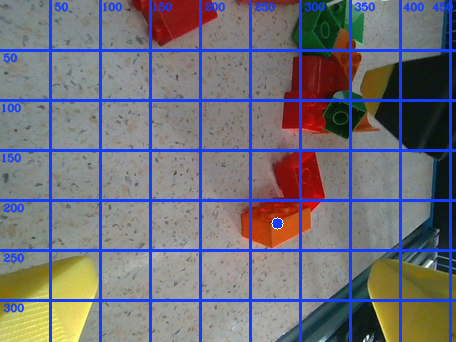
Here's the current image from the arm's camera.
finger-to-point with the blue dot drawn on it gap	11.1 centimeters
